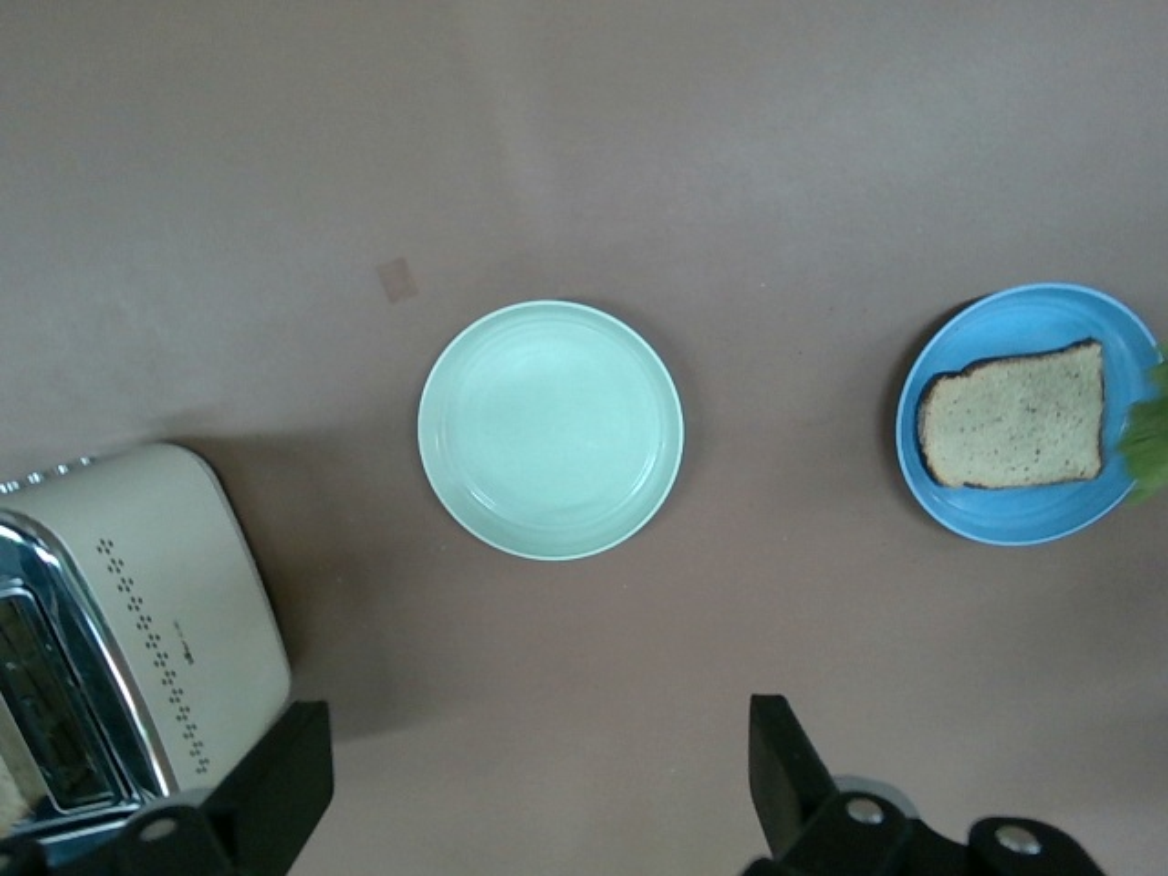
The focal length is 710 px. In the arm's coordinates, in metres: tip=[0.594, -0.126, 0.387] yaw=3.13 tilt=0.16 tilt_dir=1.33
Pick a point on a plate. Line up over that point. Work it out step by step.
Plate: pixel (550, 415)
Going straight down, the gripper lands at: (594, 401)
Offset right in the picture ≈ -0.034 m
Offset up in the picture ≈ -0.009 m
Picture right, in the arm's axes = (cos(yaw), sin(yaw)) = (cos(3.13), sin(3.13)) = (-1.000, 0.012)
Picture up, in the arm's axes = (-sin(yaw), cos(yaw)) = (-0.012, -1.000)
Move = offset right × picture right + offset up × picture up = -0.034 × (-1.000, 0.012) + (-0.009) × (-0.012, -1.000) = (0.034, 0.009) m
Target = tip + move = (0.594, -0.126) + (0.034, 0.009) = (0.628, -0.117) m
Length of the move = √(0.034² + 0.009²) = 0.035 m
Lined up to begin with (within 0.02 m)? 0.035 ≥ 0.02, so no
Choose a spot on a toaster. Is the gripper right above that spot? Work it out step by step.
Toaster: pixel (143, 665)
Going straight down, the gripper lands at: (594, 401)
Offset right in the picture ≈ -0.273 m
Offset up in the picture ≈ -0.128 m
Picture right, in the arm's axes = (cos(yaw), sin(yaw)) = (cos(3.13), sin(3.13)) = (-1.000, 0.012)
Picture up, in the arm's axes = (-sin(yaw), cos(yaw)) = (-0.012, -1.000)
Move = offset right × picture right + offset up × picture up = -0.273 × (-1.000, 0.012) + (-0.128) × (-0.012, -1.000) = (0.275, 0.125) m
Target = tip + move = (0.594, -0.126) + (0.275, 0.125) = (0.869, -0.001) m
Length of the move = √(0.275² + 0.125²) = 0.302 m
Lined up (within 0.02 m)? 0.302 ≥ 0.02, so no
